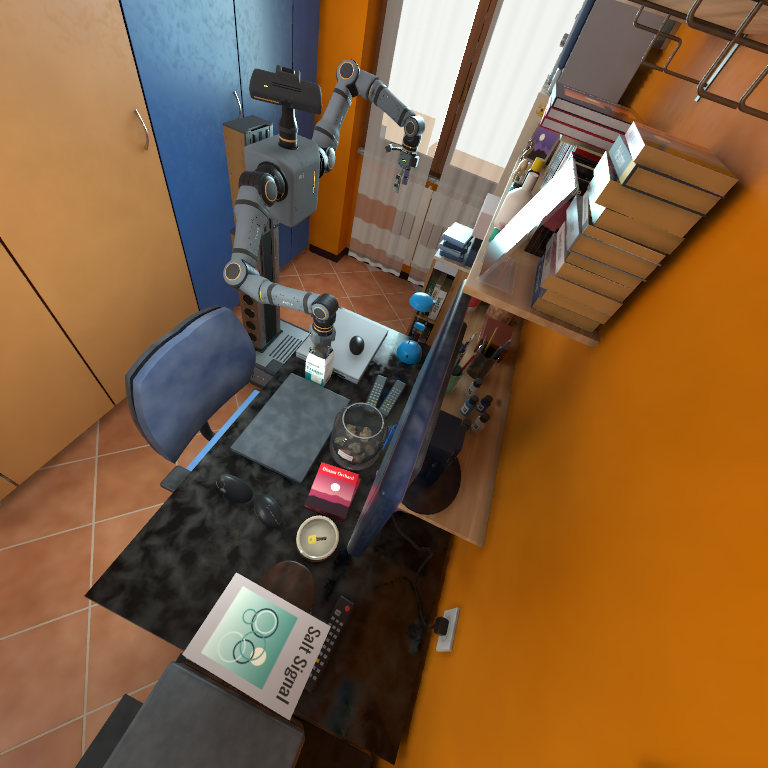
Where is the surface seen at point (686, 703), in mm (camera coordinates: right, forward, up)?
(250, 281, -264)

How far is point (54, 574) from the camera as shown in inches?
53.42

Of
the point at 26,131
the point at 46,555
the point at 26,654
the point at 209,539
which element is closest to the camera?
the point at 209,539

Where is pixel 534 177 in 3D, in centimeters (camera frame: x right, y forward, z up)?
(36.7, 82.8, 50.4)

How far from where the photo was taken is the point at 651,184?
51.1cm

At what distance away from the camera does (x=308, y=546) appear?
0.93 m

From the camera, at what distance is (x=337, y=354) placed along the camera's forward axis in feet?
4.42

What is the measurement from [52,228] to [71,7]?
2.103 feet

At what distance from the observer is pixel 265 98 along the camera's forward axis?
1046mm

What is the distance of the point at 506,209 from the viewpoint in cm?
87.7

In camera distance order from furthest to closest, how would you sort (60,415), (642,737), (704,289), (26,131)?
1. (60,415)
2. (26,131)
3. (704,289)
4. (642,737)

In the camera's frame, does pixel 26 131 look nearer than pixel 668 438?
No

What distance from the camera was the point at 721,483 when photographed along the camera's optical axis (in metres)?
0.33

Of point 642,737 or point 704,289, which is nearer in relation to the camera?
point 642,737

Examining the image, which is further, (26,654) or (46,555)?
(46,555)

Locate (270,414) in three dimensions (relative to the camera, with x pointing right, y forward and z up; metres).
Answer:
(-0.378, 1.130, -0.102)

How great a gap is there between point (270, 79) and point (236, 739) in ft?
5.54

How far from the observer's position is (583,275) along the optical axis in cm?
63.6

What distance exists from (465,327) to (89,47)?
1491mm

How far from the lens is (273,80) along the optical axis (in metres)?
1.03

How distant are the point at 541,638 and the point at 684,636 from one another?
226 millimetres

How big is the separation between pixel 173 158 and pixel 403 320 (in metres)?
1.76

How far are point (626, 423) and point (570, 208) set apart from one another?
47.8 cm
